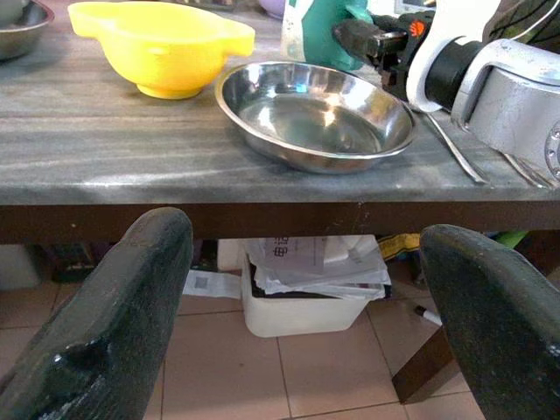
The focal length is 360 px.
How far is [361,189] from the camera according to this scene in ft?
0.88

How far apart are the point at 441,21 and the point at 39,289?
108.8 centimetres

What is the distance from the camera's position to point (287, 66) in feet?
1.09

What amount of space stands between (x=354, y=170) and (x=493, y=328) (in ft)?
0.67

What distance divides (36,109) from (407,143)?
28.4 centimetres

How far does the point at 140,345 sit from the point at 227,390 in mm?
873

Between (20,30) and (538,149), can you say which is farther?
(20,30)

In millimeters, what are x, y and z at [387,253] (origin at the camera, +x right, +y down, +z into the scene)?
(290, 125, 992)

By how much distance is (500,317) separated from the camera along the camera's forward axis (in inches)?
2.65

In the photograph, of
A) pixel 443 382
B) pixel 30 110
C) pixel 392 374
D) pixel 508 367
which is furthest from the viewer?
pixel 392 374

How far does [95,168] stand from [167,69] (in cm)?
9.9

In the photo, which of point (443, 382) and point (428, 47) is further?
point (443, 382)

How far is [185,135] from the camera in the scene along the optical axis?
0.911 ft

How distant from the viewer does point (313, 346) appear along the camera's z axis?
941 millimetres

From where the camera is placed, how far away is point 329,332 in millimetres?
977

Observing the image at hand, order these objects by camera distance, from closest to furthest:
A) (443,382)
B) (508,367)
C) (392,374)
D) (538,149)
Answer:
(508,367) < (538,149) < (443,382) < (392,374)

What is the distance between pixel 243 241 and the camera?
821 mm

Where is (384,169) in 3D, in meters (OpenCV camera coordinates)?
(0.081, -0.031, 0.285)

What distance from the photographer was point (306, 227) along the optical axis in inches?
11.42

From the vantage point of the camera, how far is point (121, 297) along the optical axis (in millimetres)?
61

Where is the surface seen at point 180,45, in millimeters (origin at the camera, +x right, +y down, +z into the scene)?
(-77, -122, 266)

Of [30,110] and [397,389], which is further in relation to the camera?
[397,389]
